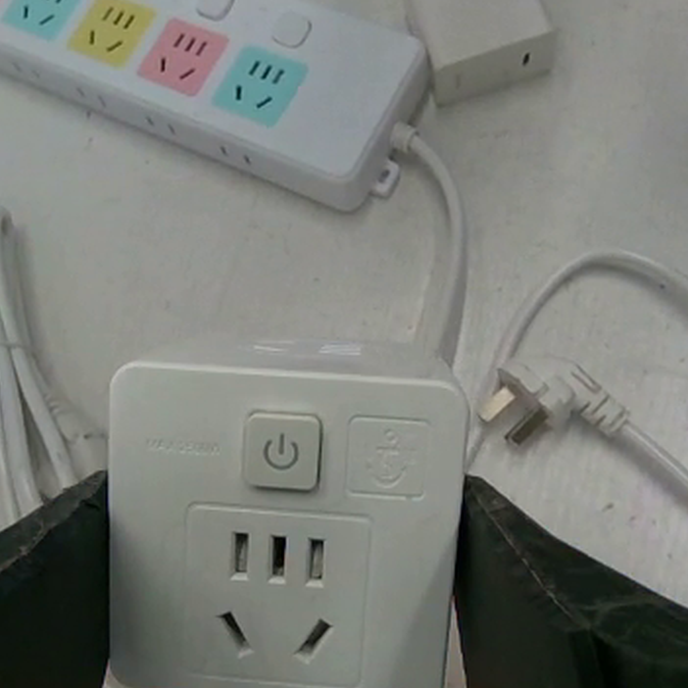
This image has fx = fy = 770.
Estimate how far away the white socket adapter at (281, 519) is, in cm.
12.6
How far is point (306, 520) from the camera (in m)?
0.13
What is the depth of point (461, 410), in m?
0.12
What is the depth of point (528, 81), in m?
0.36
